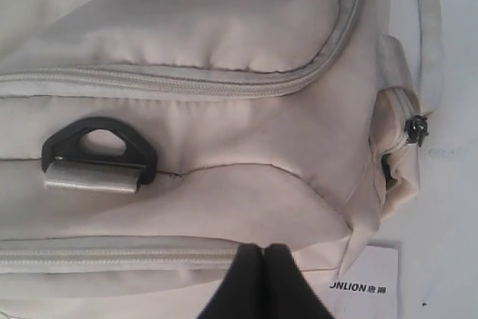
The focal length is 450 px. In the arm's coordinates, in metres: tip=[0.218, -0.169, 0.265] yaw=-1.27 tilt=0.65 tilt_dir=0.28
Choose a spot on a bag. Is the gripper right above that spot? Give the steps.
Bag: pixel (209, 90)
Where the gripper would land: (253, 287)
Error right in the image ~ -0.021 m
Error up in the image ~ 0.083 m
Image right, in the arm's axes = (cos(yaw), sin(yaw)) = (cos(-1.27), sin(-1.27)) = (0.296, -0.955)
Image up, in the arm's axes = (-sin(yaw), cos(yaw)) = (0.955, 0.296)
Move = error right * image right + error up * image up = -0.021 * (0.296, -0.955) + 0.083 * (0.955, 0.296) = (0.073, 0.045) m
Goal = tip + move = (0.218, -0.169) + (0.073, 0.045) = (0.291, -0.124) m
Distance to move = sqrt(0.073**2 + 0.045**2) = 0.086 m
Lined up (within 0.02 m)? 0.086 >= 0.02, so no
